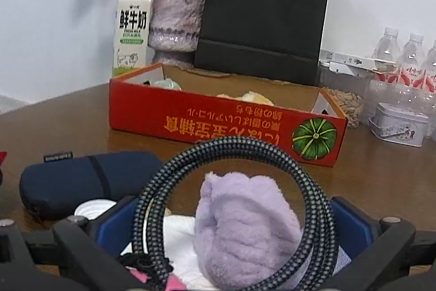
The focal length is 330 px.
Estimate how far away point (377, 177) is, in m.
0.415
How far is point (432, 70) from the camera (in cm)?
63.2
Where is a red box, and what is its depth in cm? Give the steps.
Location: (227, 125)
Edges: (109, 90), (344, 130)
Span in the image = sqrt((344 - 109)**2 + (130 - 90)**2) = 238 px
True span ~ 32.0 cm
Distance = focal length * true span / span in the image = 330 * 32.0 / 238 = 44.4 cm
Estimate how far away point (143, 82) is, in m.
0.541
